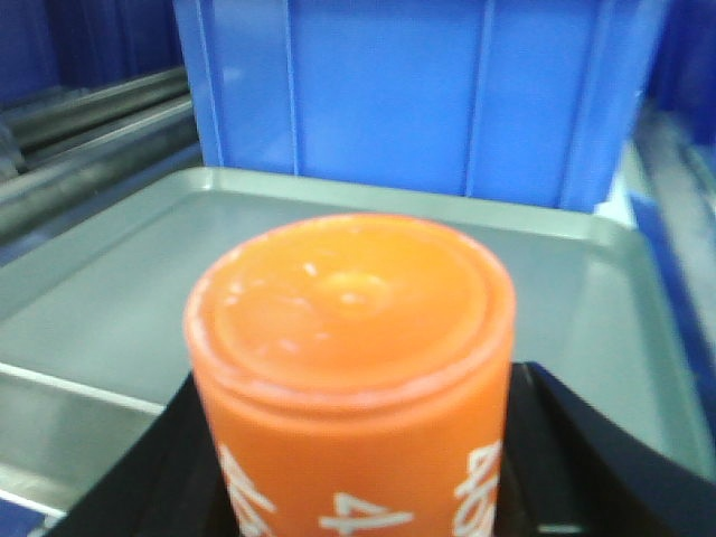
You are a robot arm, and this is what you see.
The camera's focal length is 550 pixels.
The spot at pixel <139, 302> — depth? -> 319 mm.
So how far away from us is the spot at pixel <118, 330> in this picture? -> 298 mm.
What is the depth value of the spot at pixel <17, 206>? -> 395 mm.
